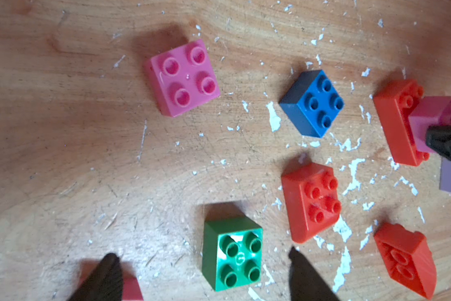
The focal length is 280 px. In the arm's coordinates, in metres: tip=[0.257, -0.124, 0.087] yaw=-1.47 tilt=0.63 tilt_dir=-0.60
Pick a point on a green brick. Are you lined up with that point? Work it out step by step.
Green brick: at (232, 255)
Going straight down, the gripper lands at: (147, 202)
Gap right in the picture ≈ 0.043 m
Gap up in the picture ≈ -0.029 m
Picture right, in the arm's axes = (cos(yaw), sin(yaw)) = (cos(-1.47), sin(-1.47)) = (0.101, -0.995)
Picture up, in the arm's axes = (-sin(yaw), cos(yaw)) = (0.995, 0.101)
Move = gap right × picture right + gap up × picture up = 0.043 × (0.101, -0.995) + (-0.029) × (0.995, 0.101) = (-0.025, -0.046) m
Goal = tip + move = (0.257, -0.124) + (-0.025, -0.046) = (0.232, -0.170) m
Length of the move = √((-0.025)² + (-0.046)²) = 0.052 m
Lined up (within 0.02 m)? 0.052 ≥ 0.02, so no
